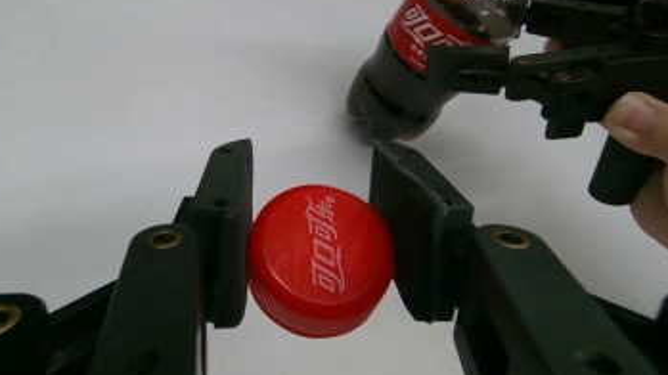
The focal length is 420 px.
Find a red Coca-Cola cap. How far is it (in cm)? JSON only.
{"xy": [320, 261], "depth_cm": 8.6}
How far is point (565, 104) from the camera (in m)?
0.185
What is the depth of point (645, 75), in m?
0.175
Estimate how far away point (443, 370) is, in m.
0.243
